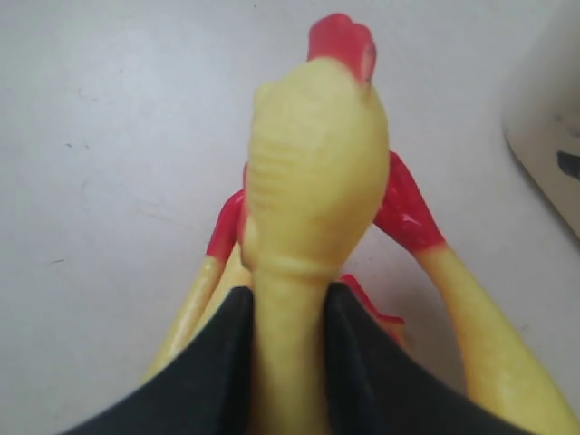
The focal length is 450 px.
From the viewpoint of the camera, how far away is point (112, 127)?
250mm

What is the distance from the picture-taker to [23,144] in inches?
9.75

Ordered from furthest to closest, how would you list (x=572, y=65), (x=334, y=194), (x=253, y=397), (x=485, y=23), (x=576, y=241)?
(x=485, y=23), (x=576, y=241), (x=572, y=65), (x=334, y=194), (x=253, y=397)

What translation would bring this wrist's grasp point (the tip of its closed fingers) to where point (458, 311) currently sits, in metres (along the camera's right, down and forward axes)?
(0.059, 0.007, 0.034)

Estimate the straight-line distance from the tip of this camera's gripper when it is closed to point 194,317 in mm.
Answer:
102

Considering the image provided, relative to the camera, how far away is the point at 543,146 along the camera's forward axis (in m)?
0.209

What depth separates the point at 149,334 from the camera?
21.5 centimetres

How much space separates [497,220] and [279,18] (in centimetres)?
17.0

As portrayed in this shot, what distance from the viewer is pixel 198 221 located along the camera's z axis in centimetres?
23.2

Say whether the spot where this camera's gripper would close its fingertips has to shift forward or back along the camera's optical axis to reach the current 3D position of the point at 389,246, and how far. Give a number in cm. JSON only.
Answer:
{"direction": "forward", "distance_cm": 10.7}

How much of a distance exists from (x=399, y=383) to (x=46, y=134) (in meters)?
0.243

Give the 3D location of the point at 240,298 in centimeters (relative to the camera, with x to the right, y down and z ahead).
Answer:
(-1.1, 2.3, 10.4)

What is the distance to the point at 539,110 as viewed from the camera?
0.200 m

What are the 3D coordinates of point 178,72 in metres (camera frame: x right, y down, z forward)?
(-0.064, -0.074, 0.261)

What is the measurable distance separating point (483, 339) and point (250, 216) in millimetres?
94

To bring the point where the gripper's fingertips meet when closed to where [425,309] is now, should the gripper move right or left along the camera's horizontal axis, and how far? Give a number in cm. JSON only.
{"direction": "right", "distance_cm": 6.7}

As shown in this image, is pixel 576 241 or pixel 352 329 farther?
pixel 576 241

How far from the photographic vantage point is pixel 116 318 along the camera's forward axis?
0.713 ft

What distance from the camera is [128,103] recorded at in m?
0.255

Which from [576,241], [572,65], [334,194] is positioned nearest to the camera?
[334,194]

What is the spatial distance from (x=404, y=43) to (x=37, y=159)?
0.217 m

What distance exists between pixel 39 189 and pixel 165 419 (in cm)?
21.4

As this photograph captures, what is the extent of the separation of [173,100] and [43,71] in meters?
0.079

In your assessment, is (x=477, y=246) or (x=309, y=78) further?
(x=477, y=246)

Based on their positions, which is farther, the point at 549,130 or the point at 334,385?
the point at 549,130

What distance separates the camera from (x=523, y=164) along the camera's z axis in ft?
0.763

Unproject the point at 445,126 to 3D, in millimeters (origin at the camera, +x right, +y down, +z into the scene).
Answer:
(86, -40, 248)
